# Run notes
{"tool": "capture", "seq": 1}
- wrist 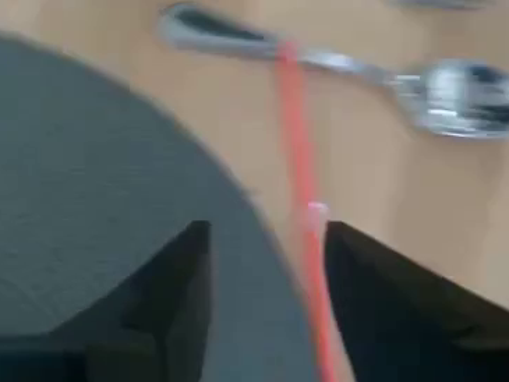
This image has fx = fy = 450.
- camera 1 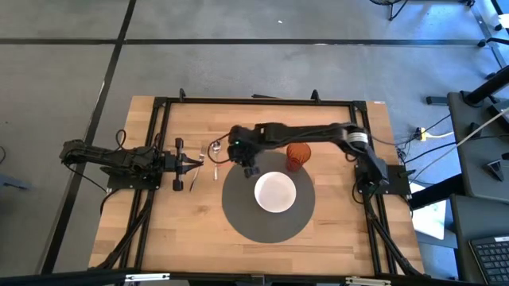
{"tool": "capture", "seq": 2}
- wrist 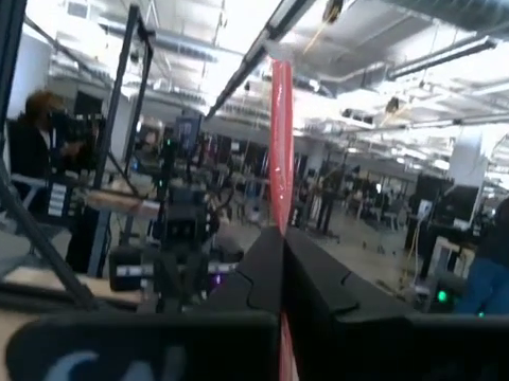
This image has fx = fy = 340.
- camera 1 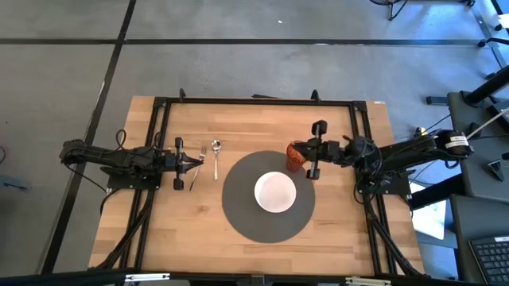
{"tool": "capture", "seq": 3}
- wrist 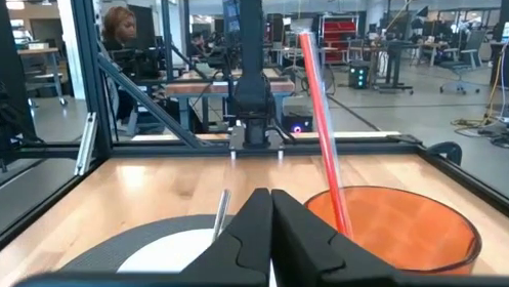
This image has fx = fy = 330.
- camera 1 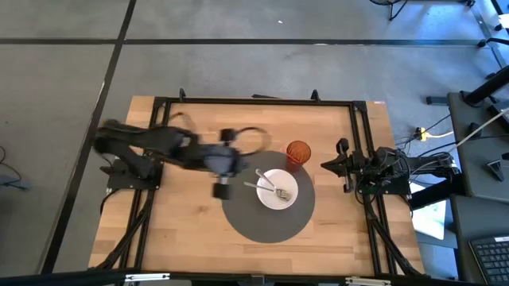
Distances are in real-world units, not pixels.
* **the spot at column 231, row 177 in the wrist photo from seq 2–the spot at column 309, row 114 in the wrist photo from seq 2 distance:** 135cm
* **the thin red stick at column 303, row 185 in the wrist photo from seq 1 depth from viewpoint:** 22cm
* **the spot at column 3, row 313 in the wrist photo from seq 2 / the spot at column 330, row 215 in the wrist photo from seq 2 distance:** 419cm
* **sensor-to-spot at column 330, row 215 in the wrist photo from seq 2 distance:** 451cm
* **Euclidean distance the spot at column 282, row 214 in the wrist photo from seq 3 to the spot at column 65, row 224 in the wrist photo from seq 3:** 44cm
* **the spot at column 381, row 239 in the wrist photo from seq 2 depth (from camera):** 450cm
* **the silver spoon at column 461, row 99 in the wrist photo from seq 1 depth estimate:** 25cm
